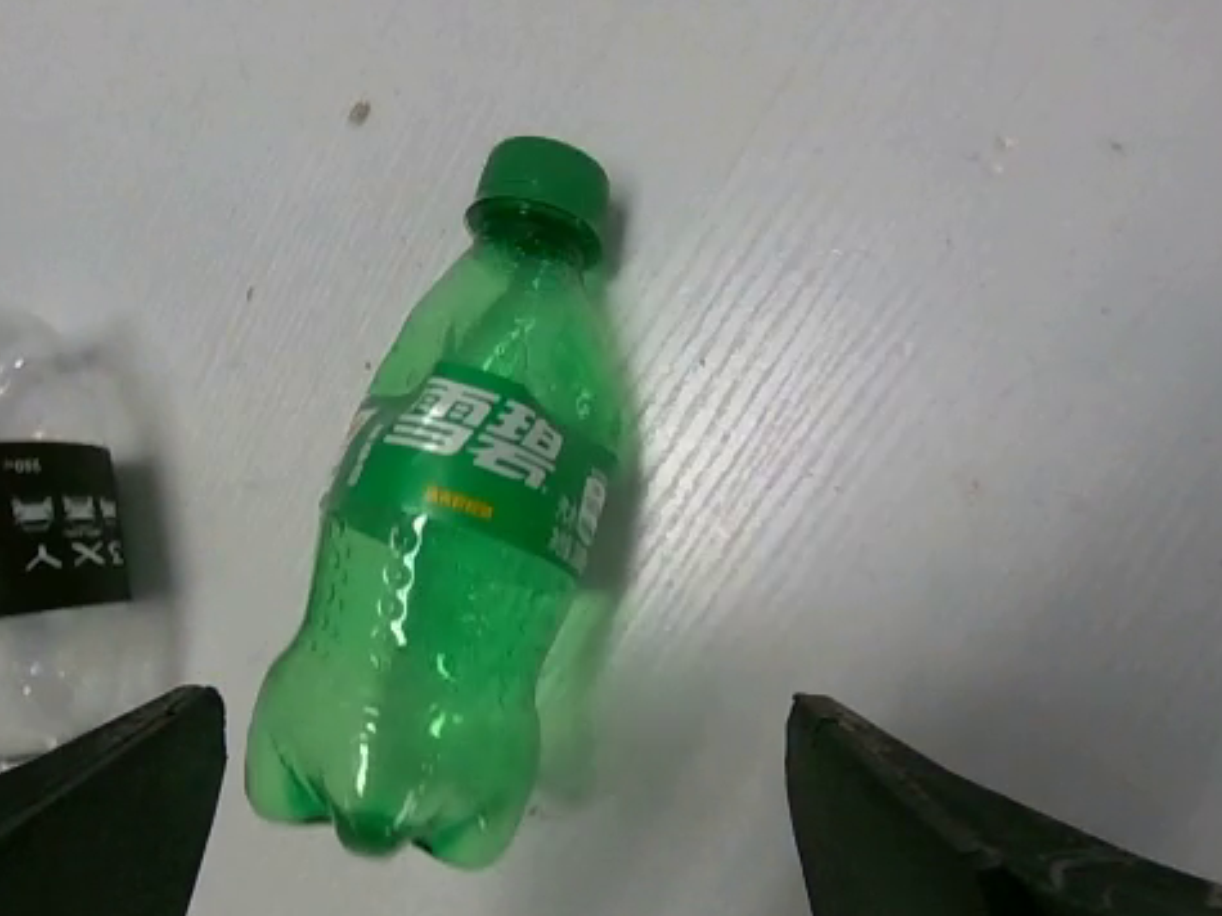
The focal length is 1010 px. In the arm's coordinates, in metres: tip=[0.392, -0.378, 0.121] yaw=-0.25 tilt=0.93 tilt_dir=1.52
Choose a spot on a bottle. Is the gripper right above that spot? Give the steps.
Bottle: at (392, 732)
Spot straight below the gripper: (629, 674)
Offset right in the image ≈ -0.035 m
Offset up in the image ≈ -0.008 m
Image right, in the arm's axes = (cos(yaw), sin(yaw)) = (cos(-0.25), sin(-0.25)) = (0.969, -0.247)
Image up, in the arm's axes = (-sin(yaw), cos(yaw)) = (0.247, 0.969)
Move = offset right * image right + offset up * image up = -0.035 * (0.969, -0.247) + (-0.008) * (0.247, 0.969) = (-0.036, 0.001) m
Target = tip + move = (0.392, -0.378) + (-0.036, 0.001) = (0.356, -0.377) m
Distance to move = sqrt((-0.036)^2 + 0.001^2) = 0.036 m
Lined up (within 0.02 m)? 0.036 >= 0.02, so no
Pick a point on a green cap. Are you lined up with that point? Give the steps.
Green cap: at (536, 171)
Spot straight below the gripper: (629, 674)
Offset right in the image ≈ -0.014 m
Offset up in the image ≈ 0.113 m
Image right, in the arm's axes = (cos(yaw), sin(yaw)) = (cos(-0.25), sin(-0.25)) = (0.969, -0.247)
Image up, in the arm's axes = (-sin(yaw), cos(yaw)) = (0.247, 0.969)
Move = offset right * image right + offset up * image up = -0.014 * (0.969, -0.247) + 0.113 * (0.247, 0.969) = (0.014, 0.113) m
Target = tip + move = (0.392, -0.378) + (0.014, 0.113) = (0.406, -0.265) m
Distance to move = sqrt(0.014^2 + 0.113^2) = 0.114 m
Lined up (within 0.02 m)? 0.114 >= 0.02, so no
